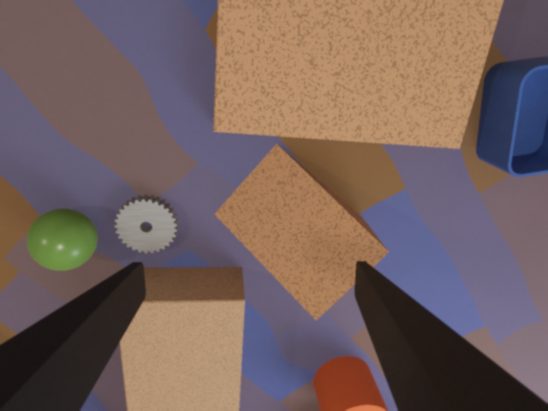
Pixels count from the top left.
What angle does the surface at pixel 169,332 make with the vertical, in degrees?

about 90°

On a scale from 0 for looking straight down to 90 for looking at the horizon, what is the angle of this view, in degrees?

about 25°

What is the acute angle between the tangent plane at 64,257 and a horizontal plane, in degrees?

about 22°

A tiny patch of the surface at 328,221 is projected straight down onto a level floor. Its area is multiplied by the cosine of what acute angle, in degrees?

about 31°

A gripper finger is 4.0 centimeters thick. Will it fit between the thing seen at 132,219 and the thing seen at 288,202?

no

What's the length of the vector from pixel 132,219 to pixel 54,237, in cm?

about 4.8 centimeters

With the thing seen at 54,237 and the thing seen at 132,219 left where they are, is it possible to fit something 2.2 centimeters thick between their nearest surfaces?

no

